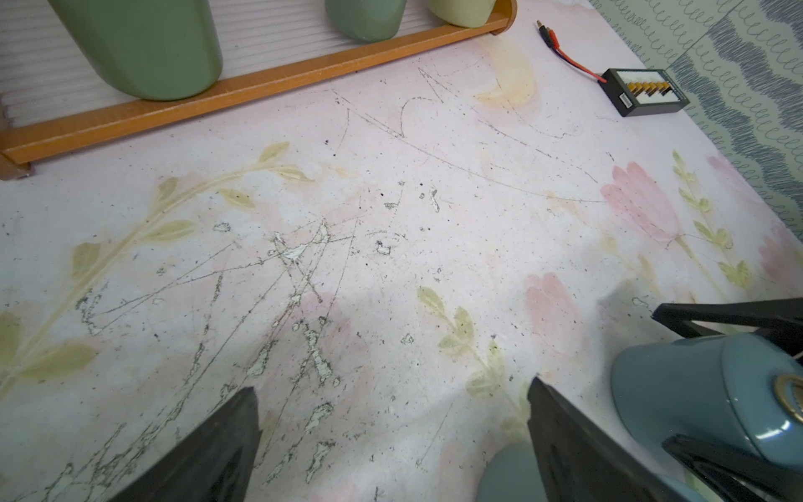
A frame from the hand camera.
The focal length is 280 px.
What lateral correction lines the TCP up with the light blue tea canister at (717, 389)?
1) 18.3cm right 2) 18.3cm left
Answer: 1) 18.3cm right
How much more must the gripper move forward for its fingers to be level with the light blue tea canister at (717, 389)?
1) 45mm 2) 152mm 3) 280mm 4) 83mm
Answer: 1) 45mm
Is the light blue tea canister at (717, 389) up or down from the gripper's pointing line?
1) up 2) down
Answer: 2) down
